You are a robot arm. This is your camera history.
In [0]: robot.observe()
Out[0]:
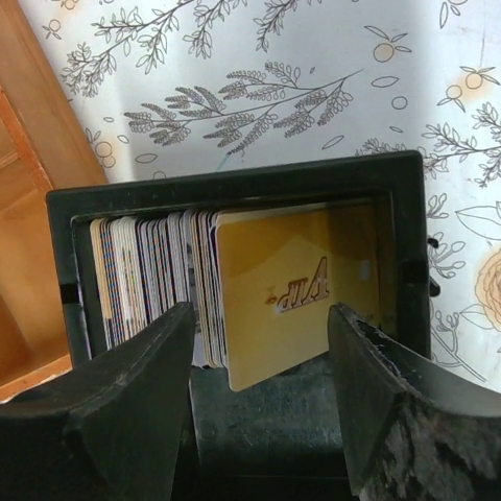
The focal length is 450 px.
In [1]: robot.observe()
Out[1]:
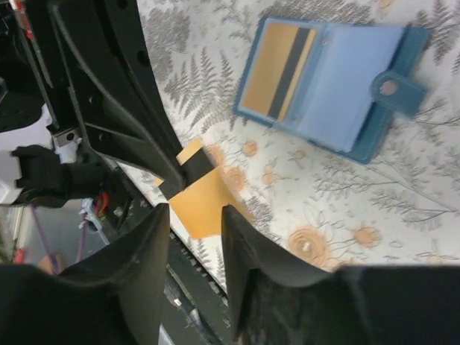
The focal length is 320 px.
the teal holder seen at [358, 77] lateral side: right
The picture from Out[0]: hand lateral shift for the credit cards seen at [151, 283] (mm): 36 to the left
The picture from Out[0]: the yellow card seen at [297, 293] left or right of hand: right
